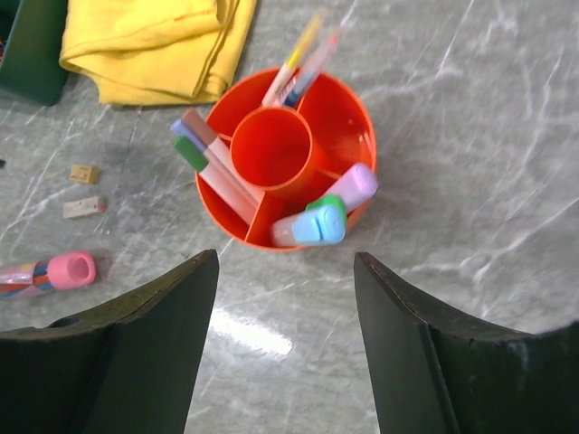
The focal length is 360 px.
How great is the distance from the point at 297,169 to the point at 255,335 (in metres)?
0.174

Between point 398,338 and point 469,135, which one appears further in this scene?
point 469,135

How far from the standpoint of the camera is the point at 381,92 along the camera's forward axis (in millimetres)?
363

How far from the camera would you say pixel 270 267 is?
0.370 metres

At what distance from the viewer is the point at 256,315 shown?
0.366 meters

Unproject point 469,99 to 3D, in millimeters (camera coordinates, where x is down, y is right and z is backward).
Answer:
(-111, 166, -337)

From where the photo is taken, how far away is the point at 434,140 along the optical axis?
34.1cm

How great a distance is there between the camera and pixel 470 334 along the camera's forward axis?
6.4 centimetres

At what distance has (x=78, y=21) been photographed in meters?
0.443

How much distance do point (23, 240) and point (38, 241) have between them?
0.029 meters

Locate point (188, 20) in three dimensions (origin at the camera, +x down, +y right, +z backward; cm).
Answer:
(-22.3, -12.3, -40.2)

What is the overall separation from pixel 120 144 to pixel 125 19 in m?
0.152

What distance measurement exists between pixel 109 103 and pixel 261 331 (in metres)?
0.337

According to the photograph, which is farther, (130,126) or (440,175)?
(130,126)

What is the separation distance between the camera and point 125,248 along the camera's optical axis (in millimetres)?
426

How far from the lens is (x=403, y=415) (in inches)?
3.11

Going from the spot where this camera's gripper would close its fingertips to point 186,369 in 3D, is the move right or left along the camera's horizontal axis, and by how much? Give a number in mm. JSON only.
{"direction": "left", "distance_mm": 28}

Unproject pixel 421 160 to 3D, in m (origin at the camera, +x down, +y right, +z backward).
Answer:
(-0.053, 0.120, -0.342)

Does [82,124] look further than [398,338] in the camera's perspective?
Yes

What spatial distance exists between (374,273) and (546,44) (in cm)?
34.5

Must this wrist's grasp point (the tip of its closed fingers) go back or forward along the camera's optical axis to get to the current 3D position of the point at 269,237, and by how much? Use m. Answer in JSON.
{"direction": "forward", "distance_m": 0.149}

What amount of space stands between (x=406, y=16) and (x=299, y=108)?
0.613 ft

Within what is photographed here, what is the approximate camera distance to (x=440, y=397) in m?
0.060

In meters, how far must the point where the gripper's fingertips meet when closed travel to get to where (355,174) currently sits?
0.105

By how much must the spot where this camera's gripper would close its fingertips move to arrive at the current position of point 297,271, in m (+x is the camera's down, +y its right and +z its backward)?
(0.039, 0.006, -0.212)

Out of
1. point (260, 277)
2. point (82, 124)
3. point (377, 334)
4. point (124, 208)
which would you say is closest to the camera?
point (377, 334)

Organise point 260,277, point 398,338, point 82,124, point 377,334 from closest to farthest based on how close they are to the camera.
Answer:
1. point 398,338
2. point 377,334
3. point 260,277
4. point 82,124
